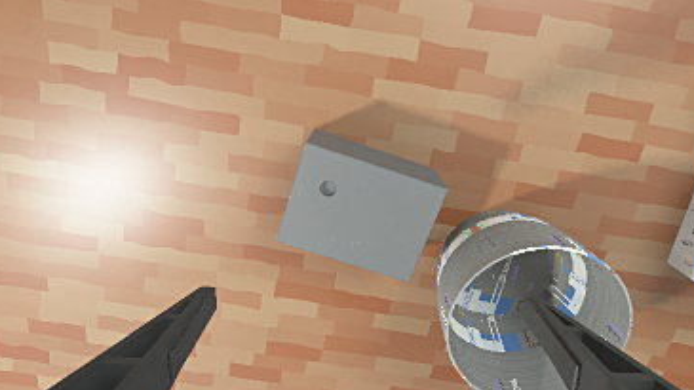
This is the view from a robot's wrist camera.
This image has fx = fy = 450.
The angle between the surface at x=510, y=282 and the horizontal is 0°.
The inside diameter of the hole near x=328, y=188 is 0.3 inches.
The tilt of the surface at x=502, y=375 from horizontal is 87°.
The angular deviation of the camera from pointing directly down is 18°.
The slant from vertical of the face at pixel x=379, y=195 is 90°.
